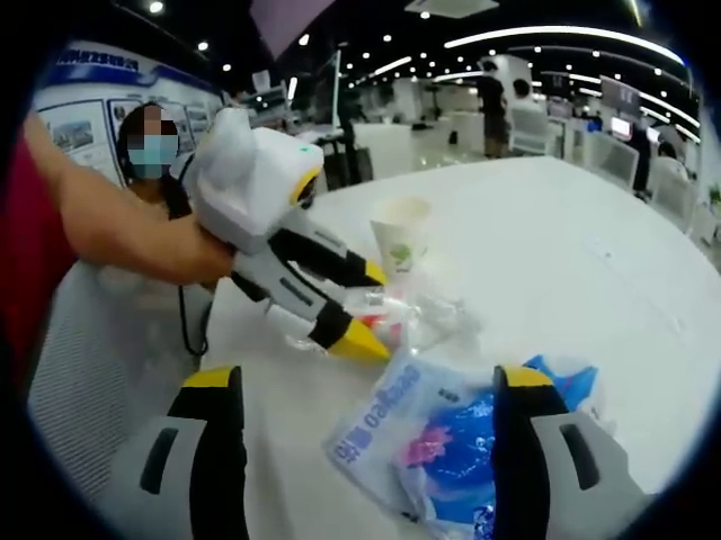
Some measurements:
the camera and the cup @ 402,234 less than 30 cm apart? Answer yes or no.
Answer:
Yes
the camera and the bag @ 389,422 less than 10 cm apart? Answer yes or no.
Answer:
No
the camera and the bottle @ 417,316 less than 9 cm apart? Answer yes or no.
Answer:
No
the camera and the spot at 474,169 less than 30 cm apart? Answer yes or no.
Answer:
No
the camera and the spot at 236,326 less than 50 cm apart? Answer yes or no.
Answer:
Yes
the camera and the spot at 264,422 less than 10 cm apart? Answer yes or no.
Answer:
No
